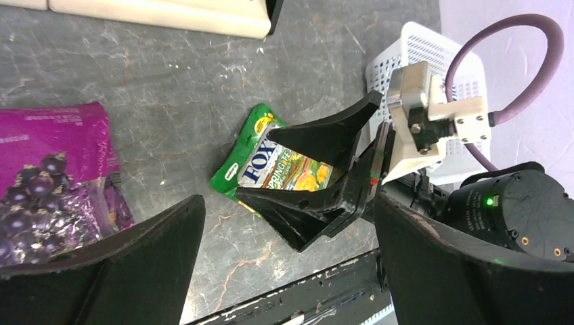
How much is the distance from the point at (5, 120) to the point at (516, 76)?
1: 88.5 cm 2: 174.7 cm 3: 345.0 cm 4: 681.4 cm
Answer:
1
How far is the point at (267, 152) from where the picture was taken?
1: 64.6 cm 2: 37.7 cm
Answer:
2
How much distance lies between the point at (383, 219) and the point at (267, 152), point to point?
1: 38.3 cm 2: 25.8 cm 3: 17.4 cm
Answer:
2
